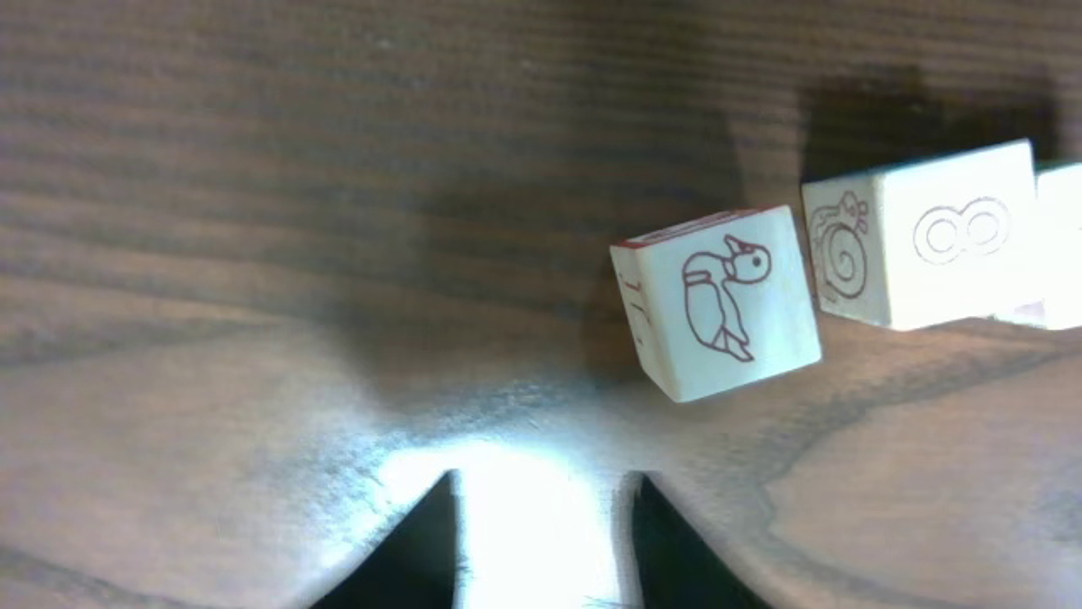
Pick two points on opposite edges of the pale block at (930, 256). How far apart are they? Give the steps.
Real size: about 3.1 cm
Edge pixels: (913, 163), (942, 321)
Apparent size = sqrt((942 - 913)^2 + (321 - 163)^2) = 161 px
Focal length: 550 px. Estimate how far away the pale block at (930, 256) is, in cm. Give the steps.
Distance from the camera = focal length * real size / apparent size = 550 * 3.1 / 161 = 10.6 cm
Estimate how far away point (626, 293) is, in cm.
12.2
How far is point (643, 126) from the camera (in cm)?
12.5
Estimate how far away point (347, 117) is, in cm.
12.0
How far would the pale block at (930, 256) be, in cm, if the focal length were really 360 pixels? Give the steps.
Distance from the camera = focal length * real size / apparent size = 360 * 3.1 / 161 = 6.9 cm
